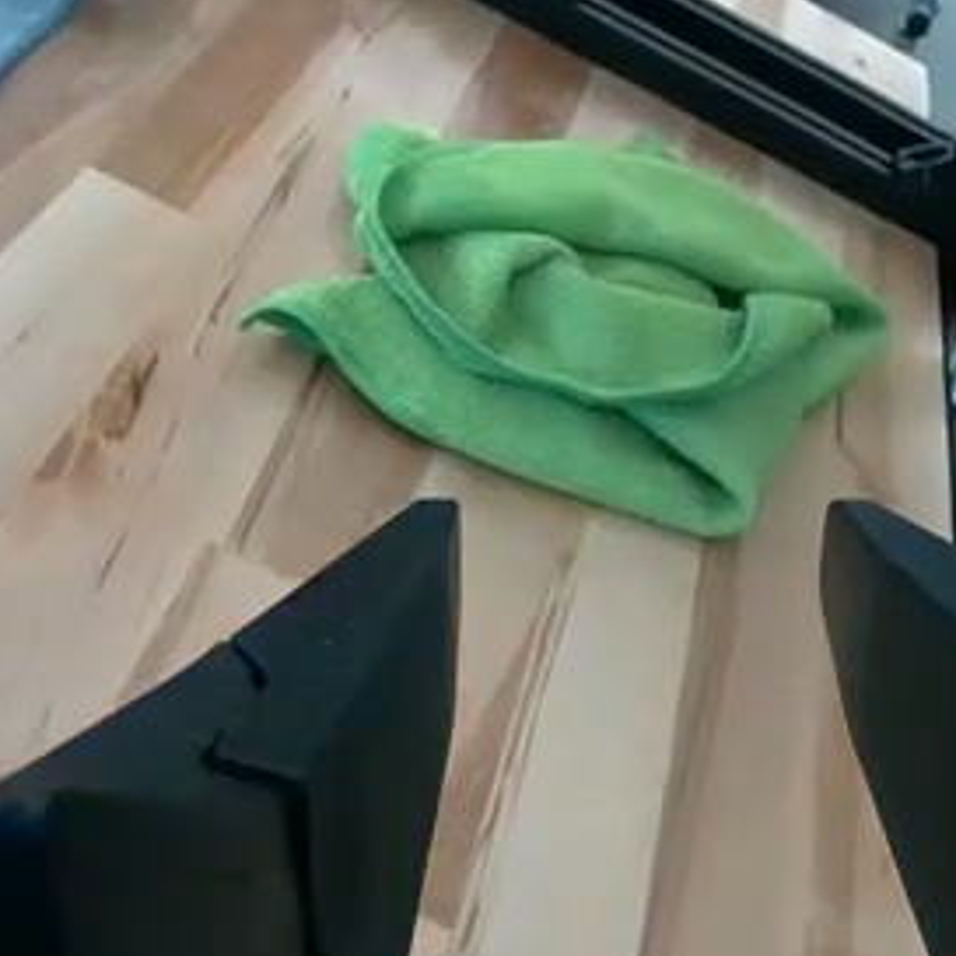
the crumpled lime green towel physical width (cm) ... 16.8
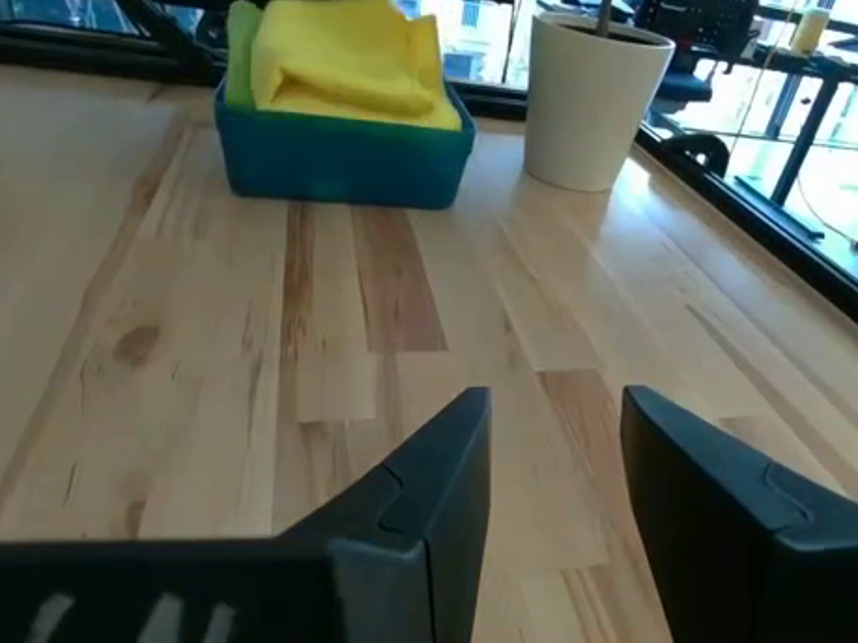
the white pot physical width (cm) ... 10.4
